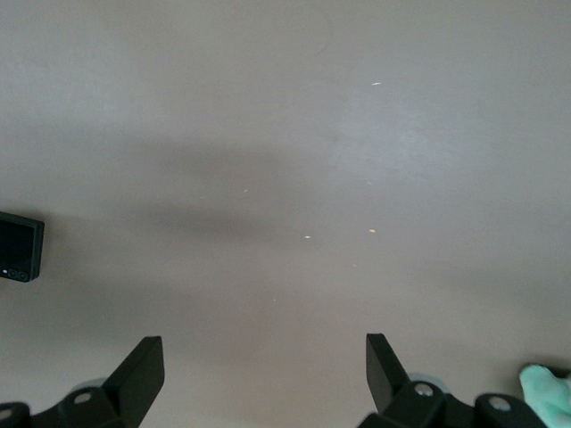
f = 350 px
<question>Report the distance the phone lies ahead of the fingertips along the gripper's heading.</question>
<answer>Approx. 27.6 cm.</answer>
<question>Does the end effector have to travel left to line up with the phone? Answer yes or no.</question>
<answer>Yes.</answer>
